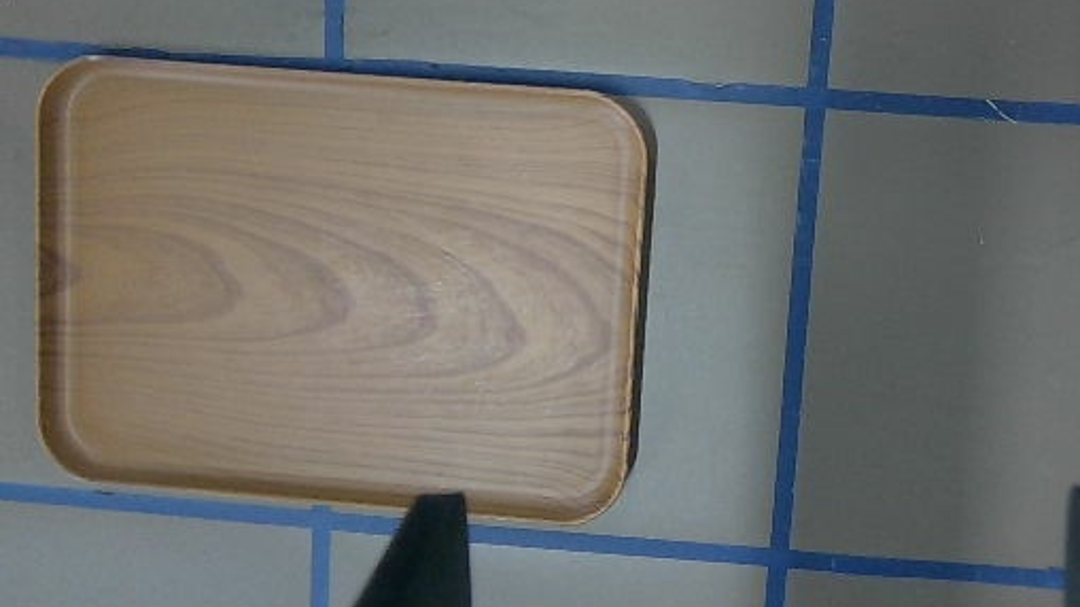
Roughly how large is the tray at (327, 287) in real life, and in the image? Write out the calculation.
Actual size ≈ 31.2 cm
Edges: (38, 267), (637, 311)
Size in the image = √((637 - 38)² + (311 - 267)²) = 601 px
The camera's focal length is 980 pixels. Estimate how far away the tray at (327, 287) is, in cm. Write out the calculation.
Distance from the camera = focal length × actual size / size in the image = 980 × 31.2 / 601 = 50.9 cm
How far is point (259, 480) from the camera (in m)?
0.52
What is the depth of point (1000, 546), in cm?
50.8
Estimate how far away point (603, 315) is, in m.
0.50
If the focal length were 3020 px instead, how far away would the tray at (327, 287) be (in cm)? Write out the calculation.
Distance from the camera = focal length × actual size / size in the image = 3020 × 31.2 / 601 = 156.8 cm
